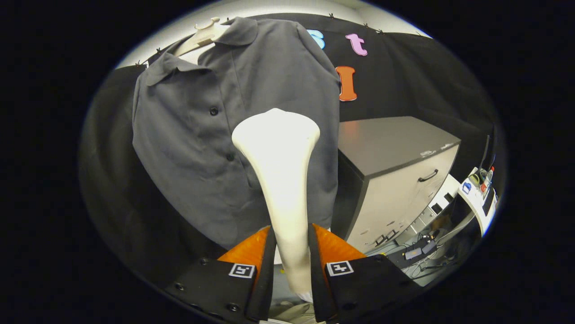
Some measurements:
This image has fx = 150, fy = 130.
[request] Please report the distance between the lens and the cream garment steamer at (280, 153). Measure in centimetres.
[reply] 12.7
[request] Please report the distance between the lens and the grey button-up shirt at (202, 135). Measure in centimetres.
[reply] 23.0
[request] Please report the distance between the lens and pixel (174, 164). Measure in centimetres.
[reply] 23.7
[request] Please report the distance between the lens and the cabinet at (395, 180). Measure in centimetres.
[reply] 28.2
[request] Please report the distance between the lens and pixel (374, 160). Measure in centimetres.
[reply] 28.0
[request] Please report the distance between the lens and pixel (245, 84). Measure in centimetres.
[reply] 20.8
